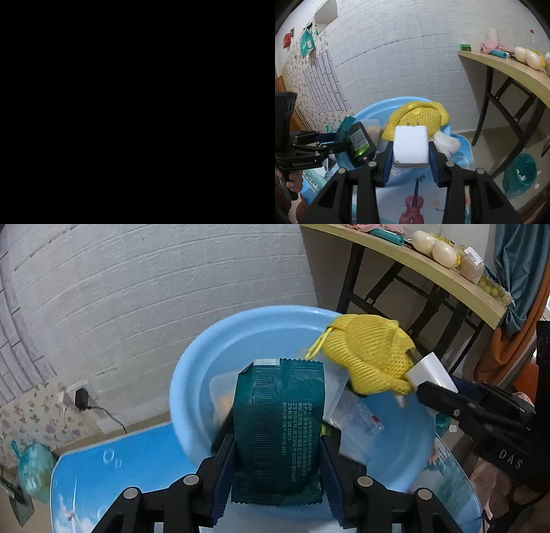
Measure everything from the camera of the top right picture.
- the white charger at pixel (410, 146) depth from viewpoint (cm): 11
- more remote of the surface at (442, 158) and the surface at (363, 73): surface at (363, 73)
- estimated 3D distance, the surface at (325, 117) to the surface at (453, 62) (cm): 142
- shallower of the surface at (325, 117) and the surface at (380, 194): surface at (380, 194)
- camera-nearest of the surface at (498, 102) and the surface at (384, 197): surface at (384, 197)
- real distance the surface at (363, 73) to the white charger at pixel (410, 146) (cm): 71
